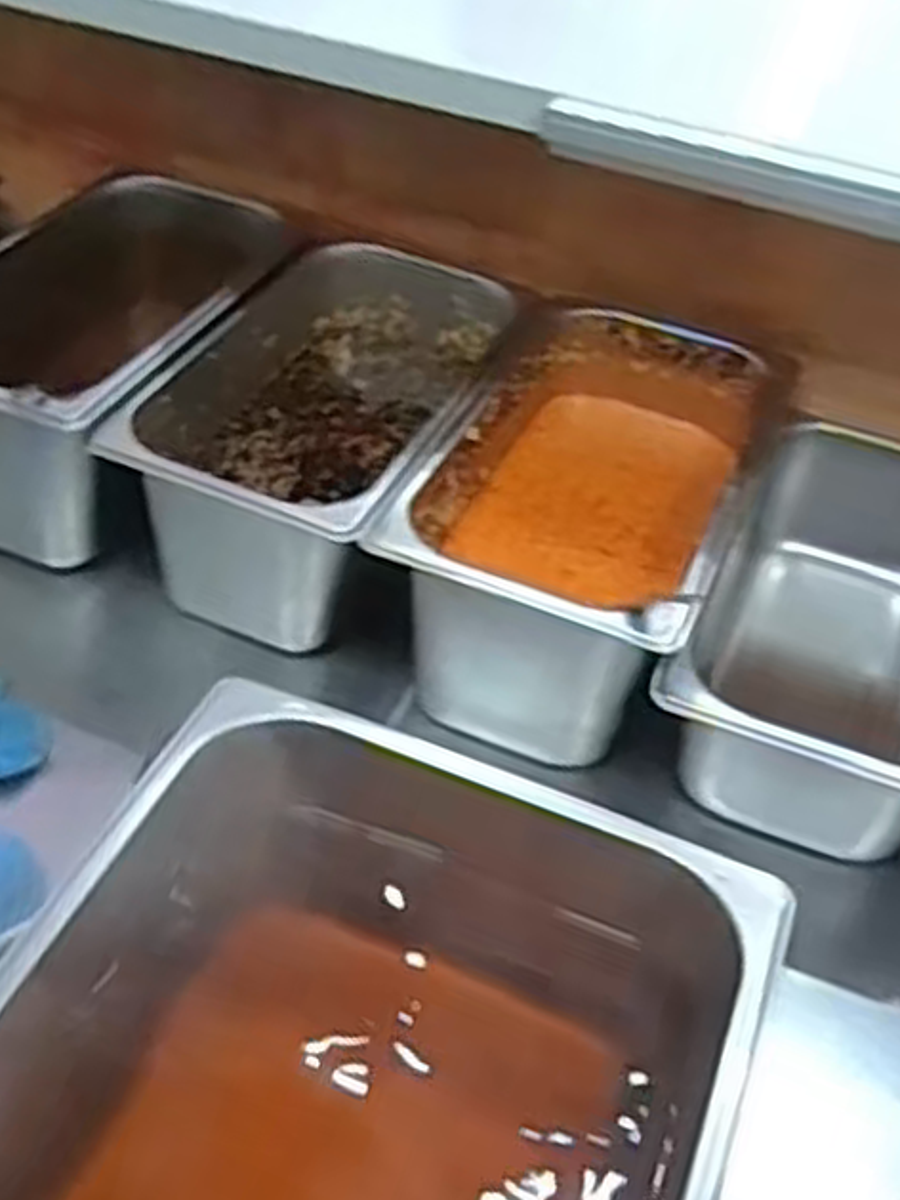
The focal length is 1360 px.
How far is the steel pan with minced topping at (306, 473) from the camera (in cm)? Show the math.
Edges: (394, 249), (183, 615)
Actual span ≈ 28.8 cm
Span in the image = √((394 − 183)² + (615 − 249)²) = 422 px
Depth = focal length × actual span / span in the image = 1360 × 28.8 / 422 = 92.8 cm
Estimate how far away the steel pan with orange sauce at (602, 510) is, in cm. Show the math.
Edges: (647, 316), (455, 735)
Actual span ≈ 29.7 cm
Span in the image = √((647 − 455)² + (735 − 316)²) = 461 px
Depth = focal length × actual span / span in the image = 1360 × 29.7 / 461 = 87.6 cm
